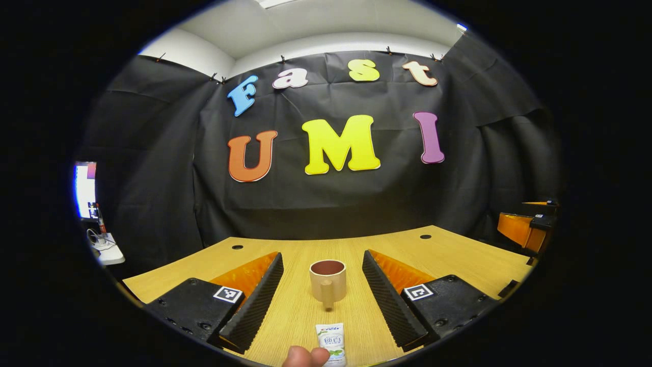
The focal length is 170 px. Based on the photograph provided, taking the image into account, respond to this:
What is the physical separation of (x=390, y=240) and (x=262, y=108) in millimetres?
932

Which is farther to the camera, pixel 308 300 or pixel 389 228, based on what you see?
pixel 389 228

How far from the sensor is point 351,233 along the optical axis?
66.4 cm

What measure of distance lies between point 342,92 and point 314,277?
85.6 cm

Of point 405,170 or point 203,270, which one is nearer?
point 203,270

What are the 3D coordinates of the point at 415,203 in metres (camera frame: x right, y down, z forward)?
(0.422, 0.087, 0.658)

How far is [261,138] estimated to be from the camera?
714 millimetres

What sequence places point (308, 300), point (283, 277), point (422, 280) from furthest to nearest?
point (283, 277), point (308, 300), point (422, 280)

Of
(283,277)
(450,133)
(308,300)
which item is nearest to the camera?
(308,300)

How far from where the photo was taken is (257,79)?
0.747 metres

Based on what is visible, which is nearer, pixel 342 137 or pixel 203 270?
pixel 203 270

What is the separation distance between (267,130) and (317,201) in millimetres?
463

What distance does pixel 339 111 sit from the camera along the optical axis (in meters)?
0.685

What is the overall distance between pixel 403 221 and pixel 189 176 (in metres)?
1.103

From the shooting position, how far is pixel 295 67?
0.719 meters

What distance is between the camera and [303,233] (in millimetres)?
672

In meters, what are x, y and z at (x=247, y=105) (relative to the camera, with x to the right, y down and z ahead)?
(-0.433, -0.525, 0.748)

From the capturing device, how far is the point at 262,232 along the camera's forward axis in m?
0.680

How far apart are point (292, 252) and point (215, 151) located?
2.216 feet

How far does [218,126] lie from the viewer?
716 mm

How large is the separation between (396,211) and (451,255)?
35.2 cm

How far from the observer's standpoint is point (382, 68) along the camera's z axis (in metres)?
0.685

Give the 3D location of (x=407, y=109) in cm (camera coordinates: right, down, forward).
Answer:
(42.9, -45.3, 66.9)
